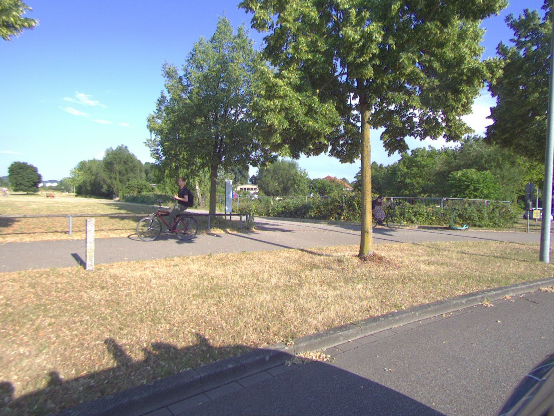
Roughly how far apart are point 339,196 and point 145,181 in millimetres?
45521

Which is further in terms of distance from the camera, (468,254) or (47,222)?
(47,222)

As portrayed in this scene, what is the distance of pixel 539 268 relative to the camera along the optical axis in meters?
8.28

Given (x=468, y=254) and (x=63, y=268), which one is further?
(x=468, y=254)

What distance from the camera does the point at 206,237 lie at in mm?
11018

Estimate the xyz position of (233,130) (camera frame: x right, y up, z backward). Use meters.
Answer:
(-1.63, 2.76, -12.58)

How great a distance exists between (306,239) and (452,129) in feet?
17.5

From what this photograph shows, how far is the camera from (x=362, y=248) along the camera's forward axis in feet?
26.2

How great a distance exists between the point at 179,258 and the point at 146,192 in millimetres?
48009

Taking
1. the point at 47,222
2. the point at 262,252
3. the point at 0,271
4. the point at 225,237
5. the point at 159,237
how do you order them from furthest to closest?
the point at 47,222, the point at 225,237, the point at 159,237, the point at 262,252, the point at 0,271

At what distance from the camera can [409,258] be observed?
8.46 metres

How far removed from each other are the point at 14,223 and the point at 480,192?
29251 mm

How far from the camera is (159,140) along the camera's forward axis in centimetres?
1395

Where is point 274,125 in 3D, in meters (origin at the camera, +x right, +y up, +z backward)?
(-0.04, 1.38, -5.98)

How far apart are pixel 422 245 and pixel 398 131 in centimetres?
408

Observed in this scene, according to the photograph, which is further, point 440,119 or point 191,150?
point 191,150

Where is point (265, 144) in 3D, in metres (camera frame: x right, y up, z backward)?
(-0.23, 1.15, -6.45)

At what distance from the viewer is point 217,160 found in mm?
15341

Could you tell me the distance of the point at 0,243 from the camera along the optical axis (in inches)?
327

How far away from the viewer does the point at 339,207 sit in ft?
88.2

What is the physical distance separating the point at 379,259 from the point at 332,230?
7.07m

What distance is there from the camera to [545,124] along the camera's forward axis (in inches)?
443

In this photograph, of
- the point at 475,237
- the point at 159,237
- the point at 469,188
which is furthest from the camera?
the point at 469,188
